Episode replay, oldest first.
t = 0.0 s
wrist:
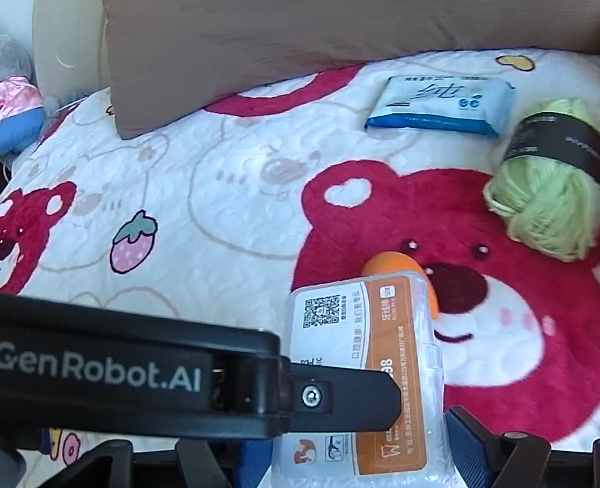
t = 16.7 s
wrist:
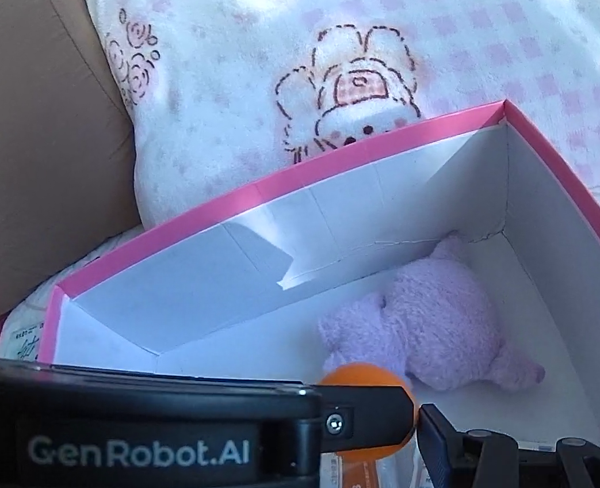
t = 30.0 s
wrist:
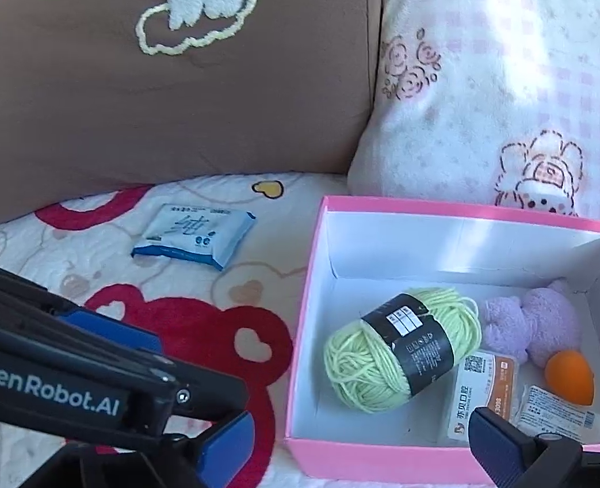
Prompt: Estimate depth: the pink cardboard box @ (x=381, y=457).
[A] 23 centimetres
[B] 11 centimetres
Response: A

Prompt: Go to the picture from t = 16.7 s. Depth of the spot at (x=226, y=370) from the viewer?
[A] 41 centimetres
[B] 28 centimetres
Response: B

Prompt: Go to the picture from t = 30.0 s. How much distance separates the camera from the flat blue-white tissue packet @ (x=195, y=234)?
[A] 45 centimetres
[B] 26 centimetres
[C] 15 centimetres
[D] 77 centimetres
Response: A

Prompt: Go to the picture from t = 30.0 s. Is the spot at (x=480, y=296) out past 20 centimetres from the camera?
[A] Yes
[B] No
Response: A

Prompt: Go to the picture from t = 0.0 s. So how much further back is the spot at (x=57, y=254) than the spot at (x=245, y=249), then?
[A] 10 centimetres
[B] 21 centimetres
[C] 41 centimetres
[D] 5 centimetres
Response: A

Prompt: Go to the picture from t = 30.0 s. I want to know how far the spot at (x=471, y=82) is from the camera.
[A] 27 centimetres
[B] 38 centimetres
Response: B

